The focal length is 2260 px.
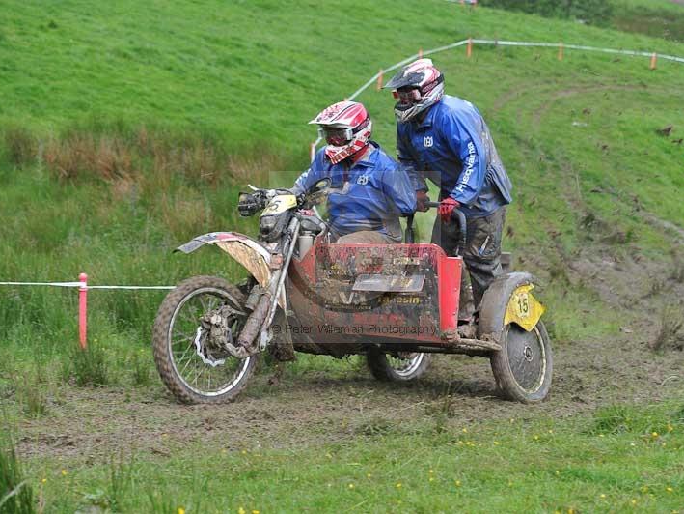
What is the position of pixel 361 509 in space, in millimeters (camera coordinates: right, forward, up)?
(92, 10734, -1199)

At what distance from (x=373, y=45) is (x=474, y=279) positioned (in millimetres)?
43303

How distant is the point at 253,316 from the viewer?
50.2ft

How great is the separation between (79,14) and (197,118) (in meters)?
10.6

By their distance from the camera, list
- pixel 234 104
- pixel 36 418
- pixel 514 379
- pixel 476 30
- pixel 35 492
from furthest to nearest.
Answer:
1. pixel 476 30
2. pixel 234 104
3. pixel 514 379
4. pixel 36 418
5. pixel 35 492

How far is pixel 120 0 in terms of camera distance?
54.4 metres

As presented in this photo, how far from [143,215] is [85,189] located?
1.96 meters

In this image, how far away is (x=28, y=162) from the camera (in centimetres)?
3182

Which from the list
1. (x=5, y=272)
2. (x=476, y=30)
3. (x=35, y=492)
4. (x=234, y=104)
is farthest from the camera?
(x=476, y=30)

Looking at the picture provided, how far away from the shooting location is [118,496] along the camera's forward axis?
10061 mm

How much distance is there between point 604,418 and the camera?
14.6m

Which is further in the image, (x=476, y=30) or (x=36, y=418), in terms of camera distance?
(x=476, y=30)

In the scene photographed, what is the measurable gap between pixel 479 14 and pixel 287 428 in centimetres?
6240

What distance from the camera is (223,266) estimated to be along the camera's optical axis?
74.6 ft

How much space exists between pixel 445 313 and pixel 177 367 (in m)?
2.06

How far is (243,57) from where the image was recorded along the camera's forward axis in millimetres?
50951

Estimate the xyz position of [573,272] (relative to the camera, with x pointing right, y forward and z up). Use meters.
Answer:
(3.29, 32.11, -0.23)

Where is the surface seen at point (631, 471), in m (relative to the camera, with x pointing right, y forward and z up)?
(1.56, 12.14, -1.15)

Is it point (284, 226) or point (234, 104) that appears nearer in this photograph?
point (284, 226)

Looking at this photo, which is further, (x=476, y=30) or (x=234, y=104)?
(x=476, y=30)

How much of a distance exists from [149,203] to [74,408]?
14138 millimetres

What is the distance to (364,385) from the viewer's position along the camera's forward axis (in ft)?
60.1

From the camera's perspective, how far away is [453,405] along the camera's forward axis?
1609 cm
